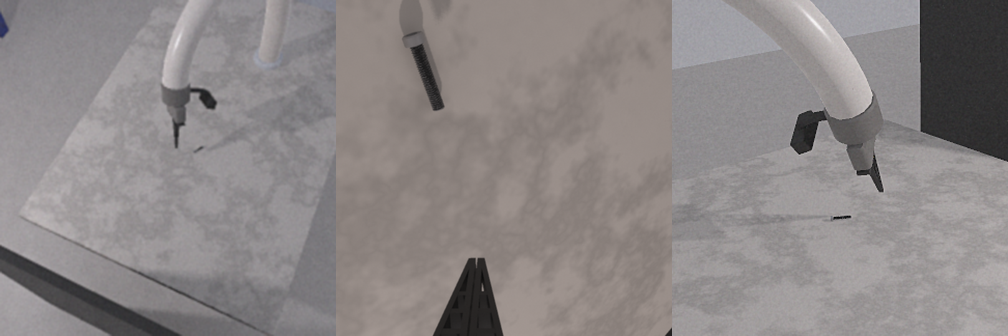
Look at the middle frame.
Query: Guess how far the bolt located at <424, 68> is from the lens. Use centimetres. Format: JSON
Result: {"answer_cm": 14.7}
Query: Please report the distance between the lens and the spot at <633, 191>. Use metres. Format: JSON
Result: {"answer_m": 0.258}
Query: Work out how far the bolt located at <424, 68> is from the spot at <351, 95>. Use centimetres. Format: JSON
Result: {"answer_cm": 3.3}
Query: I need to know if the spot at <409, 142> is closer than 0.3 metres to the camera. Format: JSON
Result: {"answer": true}
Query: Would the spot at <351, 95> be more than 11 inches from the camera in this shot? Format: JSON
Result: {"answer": false}
